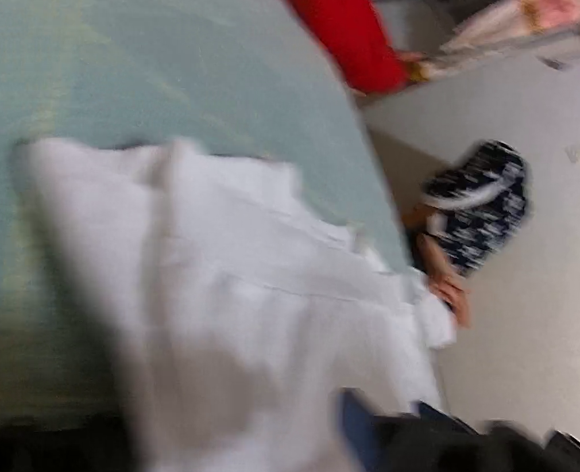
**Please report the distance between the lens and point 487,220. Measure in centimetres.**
130.5 centimetres.

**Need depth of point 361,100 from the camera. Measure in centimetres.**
202.3 centimetres.

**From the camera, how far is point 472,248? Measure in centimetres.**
137.6 centimetres.

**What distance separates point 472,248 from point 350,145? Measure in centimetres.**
96.9 centimetres.

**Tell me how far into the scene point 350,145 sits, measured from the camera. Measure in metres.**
0.583 metres.

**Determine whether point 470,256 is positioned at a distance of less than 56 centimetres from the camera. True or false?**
False.

